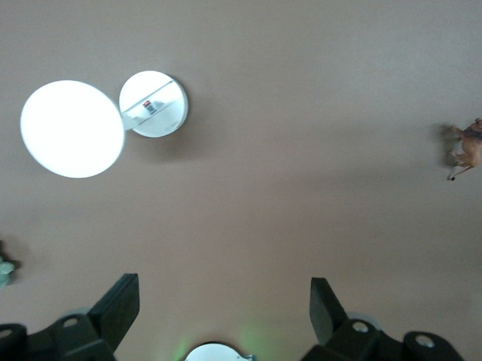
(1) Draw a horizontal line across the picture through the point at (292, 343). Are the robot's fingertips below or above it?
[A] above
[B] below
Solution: [A] above
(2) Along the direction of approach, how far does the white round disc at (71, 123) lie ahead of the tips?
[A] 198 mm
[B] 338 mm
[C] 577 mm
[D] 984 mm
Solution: [A] 198 mm
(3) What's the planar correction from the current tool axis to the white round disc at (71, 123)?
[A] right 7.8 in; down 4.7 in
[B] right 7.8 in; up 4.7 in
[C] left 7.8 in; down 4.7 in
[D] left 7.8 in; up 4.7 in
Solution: [D] left 7.8 in; up 4.7 in
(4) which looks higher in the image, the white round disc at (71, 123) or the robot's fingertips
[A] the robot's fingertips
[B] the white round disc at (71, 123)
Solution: [B] the white round disc at (71, 123)
